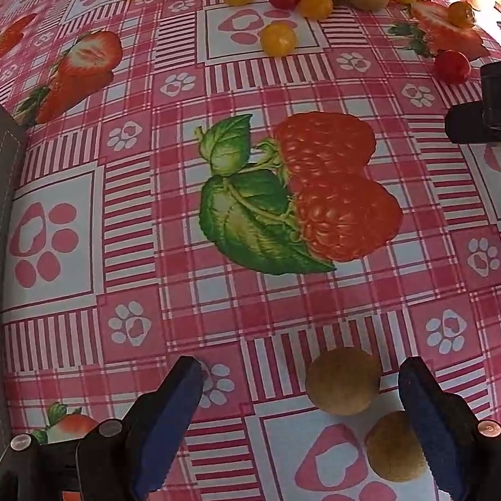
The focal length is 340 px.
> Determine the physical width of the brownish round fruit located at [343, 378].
0.025 m
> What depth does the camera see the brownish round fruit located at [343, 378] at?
0.104 m
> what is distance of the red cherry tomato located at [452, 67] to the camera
0.148 m
